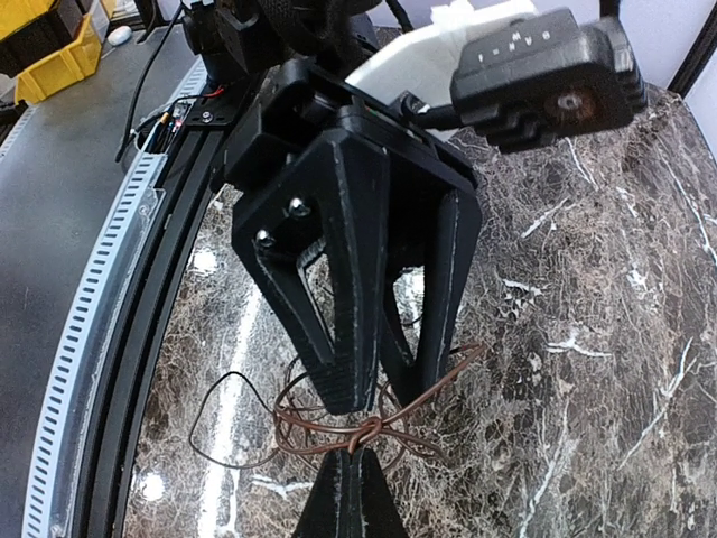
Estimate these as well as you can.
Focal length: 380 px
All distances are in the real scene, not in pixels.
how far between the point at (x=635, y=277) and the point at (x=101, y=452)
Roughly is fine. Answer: 55cm
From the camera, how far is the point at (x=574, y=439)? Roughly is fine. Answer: 27cm
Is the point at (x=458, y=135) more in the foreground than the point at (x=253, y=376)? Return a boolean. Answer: False
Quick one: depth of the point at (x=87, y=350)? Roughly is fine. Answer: 31cm
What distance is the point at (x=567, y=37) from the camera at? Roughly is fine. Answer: 7cm
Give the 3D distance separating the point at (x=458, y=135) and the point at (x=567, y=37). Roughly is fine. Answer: 36cm
